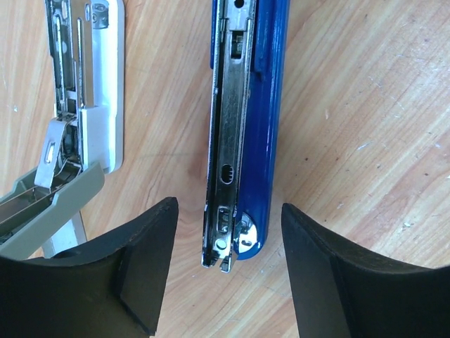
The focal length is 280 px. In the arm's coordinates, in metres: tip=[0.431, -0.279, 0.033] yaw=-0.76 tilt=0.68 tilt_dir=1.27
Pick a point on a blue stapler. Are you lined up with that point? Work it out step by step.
Blue stapler: pixel (249, 31)
Spot straight below the gripper: (227, 205)
Gap right in the picture ≈ 0.013 m
Gap up in the picture ≈ 0.083 m
Picture right, in the arm's axes = (cos(yaw), sin(yaw)) = (cos(-0.76), sin(-0.76)) = (0.725, -0.689)
Picture up, in the arm's axes = (-sin(yaw), cos(yaw)) = (0.689, 0.725)
Move = gap right × picture right + gap up × picture up = 0.013 × (0.725, -0.689) + 0.083 × (0.689, 0.725) = (0.067, 0.051) m
Goal = tip + move = (0.431, -0.279) + (0.067, 0.051) = (0.498, -0.228) m
Length of the move = √(0.067² + 0.051²) = 0.084 m
Lined up (within 0.02 m)? 0.084 ≥ 0.02, so no
